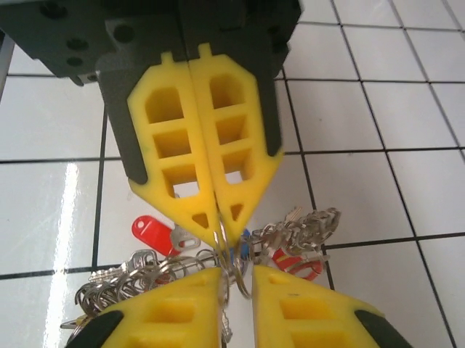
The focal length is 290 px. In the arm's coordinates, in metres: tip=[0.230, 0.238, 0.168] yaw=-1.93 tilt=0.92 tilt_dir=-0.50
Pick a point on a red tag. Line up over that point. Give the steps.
Red tag: pixel (147, 228)
Spot straight below the gripper: (202, 302)
Error right in the image ≈ -0.049 m
Error up in the image ≈ 0.059 m
Image right, in the arm's axes = (cos(yaw), sin(yaw)) = (cos(-1.93), sin(-1.93)) = (-0.352, -0.936)
Image up, in the arm's axes = (-sin(yaw), cos(yaw)) = (0.936, -0.352)
Move = error right × image right + error up × image up = -0.049 × (-0.352, -0.936) + 0.059 × (0.936, -0.352) = (0.072, 0.025) m
Target = tip + move = (0.230, 0.238) + (0.072, 0.025) = (0.302, 0.263) m
Length of the move = √(0.072² + 0.025²) = 0.076 m
Already lined up (within 0.02 m)? 0.076 ≥ 0.02, so no
